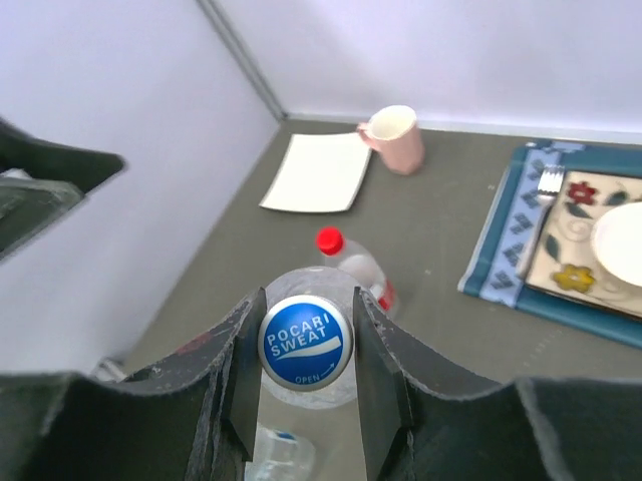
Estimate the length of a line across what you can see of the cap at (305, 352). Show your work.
Real size: about 2.8 cm
Endpoints: (305, 295), (305, 391)
Size in pixels = 391 - 295 = 96 px
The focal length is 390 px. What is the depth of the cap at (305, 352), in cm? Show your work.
Distance = focal length * real size / size in pixels = 390 * 2.8 / 96 = 11.4 cm
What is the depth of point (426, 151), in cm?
76.8
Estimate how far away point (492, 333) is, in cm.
54.6
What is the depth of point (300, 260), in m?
0.758
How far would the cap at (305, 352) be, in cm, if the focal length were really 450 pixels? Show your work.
Distance = focal length * real size / size in pixels = 450 * 2.8 / 96 = 13.1 cm
